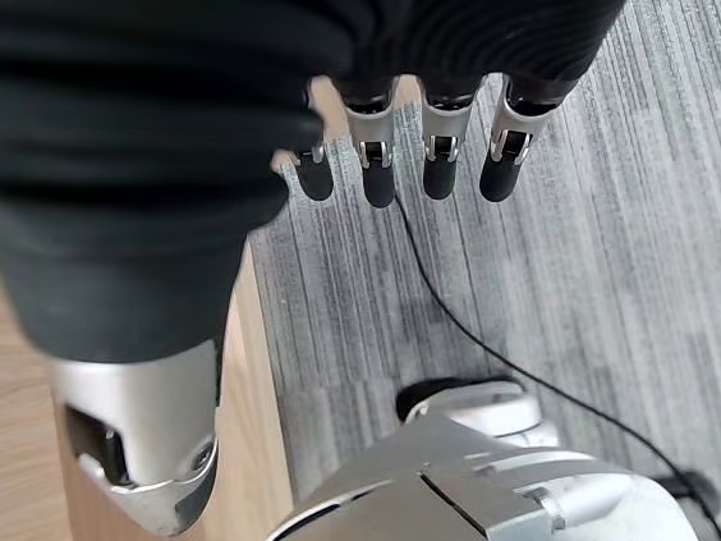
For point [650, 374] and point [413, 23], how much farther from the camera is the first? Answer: 460 mm
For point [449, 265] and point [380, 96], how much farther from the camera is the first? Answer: 469 mm
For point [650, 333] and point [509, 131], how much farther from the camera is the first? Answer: 392 mm
